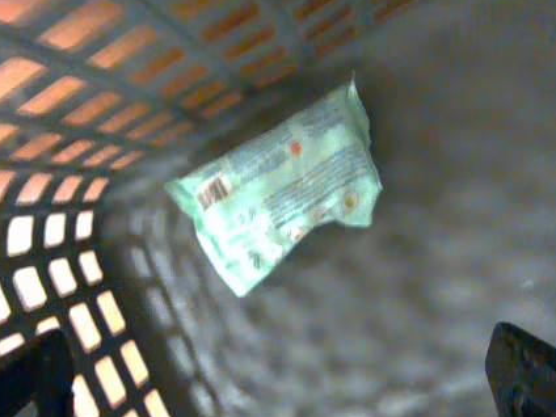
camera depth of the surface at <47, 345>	8.6 centimeters
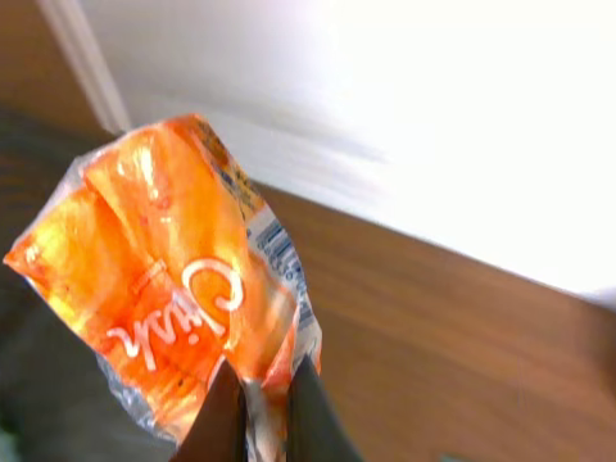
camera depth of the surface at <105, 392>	42.4 centimeters
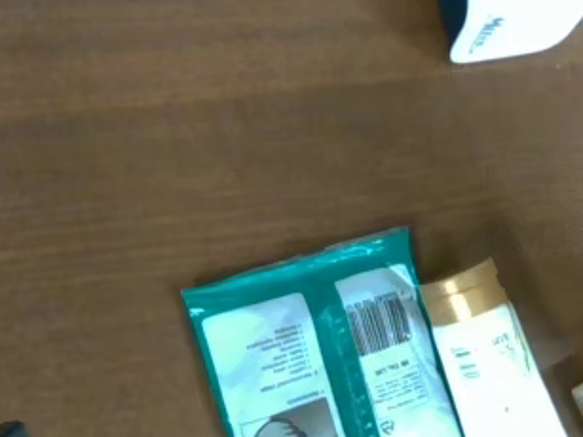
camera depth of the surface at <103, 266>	36.8 centimeters
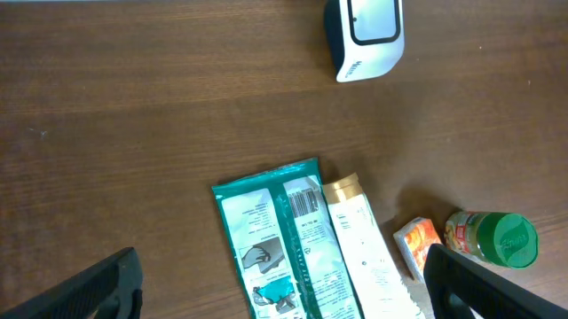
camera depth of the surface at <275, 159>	39.1 centimeters
